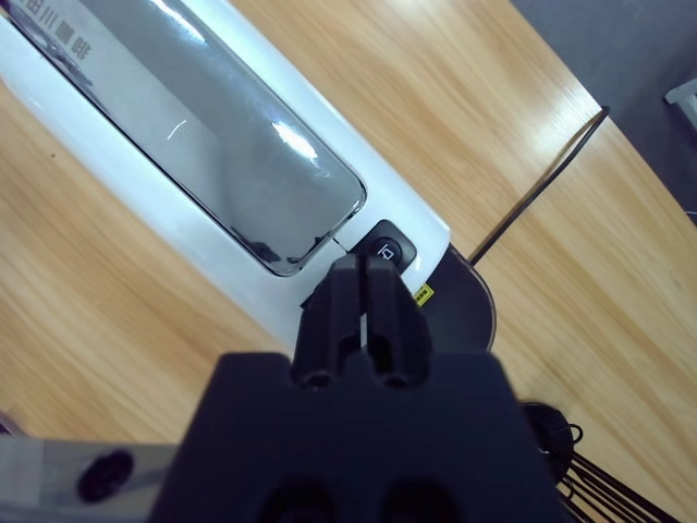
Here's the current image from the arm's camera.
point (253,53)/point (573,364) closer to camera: Point (253,53).
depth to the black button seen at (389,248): 12.4 centimeters.
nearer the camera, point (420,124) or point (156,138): Point (156,138).
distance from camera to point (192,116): 11.4 centimeters.
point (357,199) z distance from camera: 12.3 centimeters.
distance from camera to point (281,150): 11.8 centimeters.
